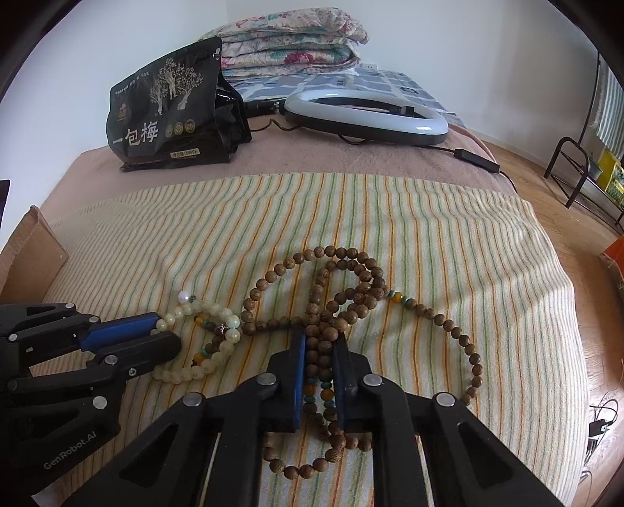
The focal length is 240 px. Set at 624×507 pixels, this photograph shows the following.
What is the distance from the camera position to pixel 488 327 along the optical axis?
0.11 m

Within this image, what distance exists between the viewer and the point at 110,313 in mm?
127

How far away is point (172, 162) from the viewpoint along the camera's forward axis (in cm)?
24.1

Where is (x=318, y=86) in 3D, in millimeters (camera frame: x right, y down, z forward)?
(15, -527, 541)

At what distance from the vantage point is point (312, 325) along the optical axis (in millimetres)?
115

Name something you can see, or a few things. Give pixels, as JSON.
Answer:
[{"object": "long brown wooden bead necklace", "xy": [351, 296]}]

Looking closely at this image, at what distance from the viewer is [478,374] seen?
0.10m

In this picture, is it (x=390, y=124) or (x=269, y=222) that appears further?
(x=390, y=124)

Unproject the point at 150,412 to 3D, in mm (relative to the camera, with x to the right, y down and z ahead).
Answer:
(-90, 78, 93)

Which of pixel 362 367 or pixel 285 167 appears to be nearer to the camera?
pixel 362 367

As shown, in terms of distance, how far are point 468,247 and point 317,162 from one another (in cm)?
16.1

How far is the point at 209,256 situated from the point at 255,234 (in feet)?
0.12

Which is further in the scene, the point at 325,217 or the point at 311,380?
the point at 325,217

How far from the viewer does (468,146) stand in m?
0.28

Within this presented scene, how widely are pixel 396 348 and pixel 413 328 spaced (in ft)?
0.05

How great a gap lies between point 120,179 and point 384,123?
0.37m

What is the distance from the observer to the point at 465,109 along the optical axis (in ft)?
3.31

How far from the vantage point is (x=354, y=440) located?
8.4 cm
